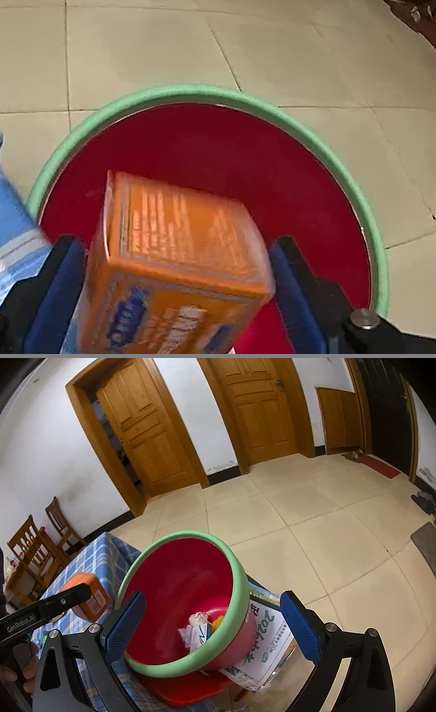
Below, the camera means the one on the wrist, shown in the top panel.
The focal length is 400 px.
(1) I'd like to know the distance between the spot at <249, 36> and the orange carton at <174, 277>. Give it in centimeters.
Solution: 136.4 centimeters
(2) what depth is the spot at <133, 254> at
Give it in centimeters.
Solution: 10.0 centimeters
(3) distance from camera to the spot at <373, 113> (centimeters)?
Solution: 130.4 centimeters
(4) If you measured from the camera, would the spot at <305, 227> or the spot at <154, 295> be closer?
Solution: The spot at <154, 295>
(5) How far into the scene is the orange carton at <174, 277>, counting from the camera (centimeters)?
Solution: 10.0 centimeters
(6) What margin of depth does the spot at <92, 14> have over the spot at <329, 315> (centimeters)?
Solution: 109.8 centimeters
